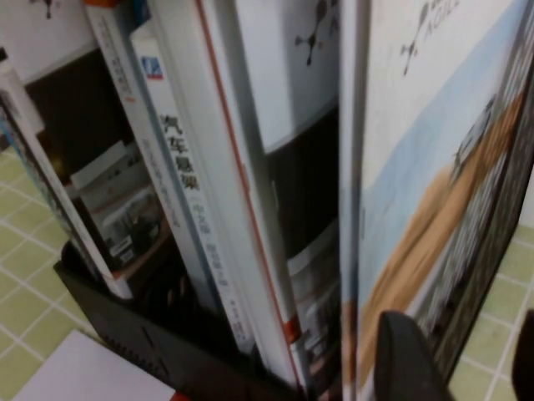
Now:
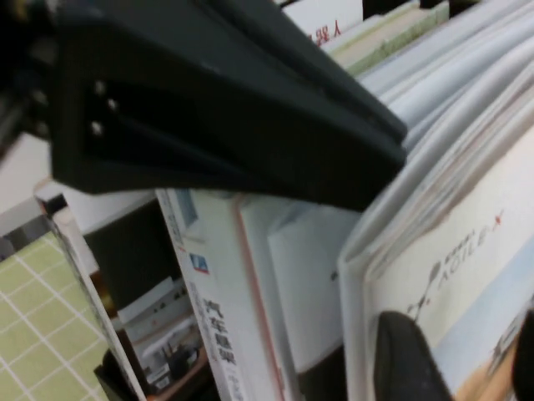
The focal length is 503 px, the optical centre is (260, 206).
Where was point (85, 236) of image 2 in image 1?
[27, 87]
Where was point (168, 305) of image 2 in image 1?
[122, 172]
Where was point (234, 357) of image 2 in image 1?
[196, 181]
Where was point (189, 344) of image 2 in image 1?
[150, 216]
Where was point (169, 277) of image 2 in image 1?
[121, 141]
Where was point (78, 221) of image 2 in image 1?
[18, 70]
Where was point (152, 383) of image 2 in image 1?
[116, 255]
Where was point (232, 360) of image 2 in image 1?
[195, 185]
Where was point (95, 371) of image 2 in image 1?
[55, 267]
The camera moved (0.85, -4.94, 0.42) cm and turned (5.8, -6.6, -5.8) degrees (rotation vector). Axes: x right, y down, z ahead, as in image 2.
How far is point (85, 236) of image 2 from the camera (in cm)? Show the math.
Same point in image 1: (27, 87)
Lens distortion: small
Without the rotation = (27, 87) rotated by (-5.8, 6.6, 5.8) degrees = (108, 125)
Disparity in y = 125 - 236 = -111 px
Pixels from centre = 125 - 206 = -81 px
Depth = (focal length * move down - pixels from centre * move ahead) / disparity = (503 * (-4.94) - (-81) * 0.42) / (-111) = (-2484.82 - (-34.02)) / (-111) = -2450.8 / (-111) = 22.1 cm
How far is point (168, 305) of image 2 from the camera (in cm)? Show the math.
Same point in image 1: (122, 172)
Lens distortion: small
Without the rotation = (122, 172) rotated by (-5.8, 6.6, 5.8) degrees = (184, 213)
Disparity in y = 213 - 305 = -92 px
Pixels from centre = 213 - 206 = 7 px
Depth = (focal length * move down - pixels from centre * move ahead) / disparity = (503 * (-4.94) - 7 * 0.42) / (-92) = (-2484.82 - 2.94) / (-92) = -2487.76 / (-92) = 27.0 cm
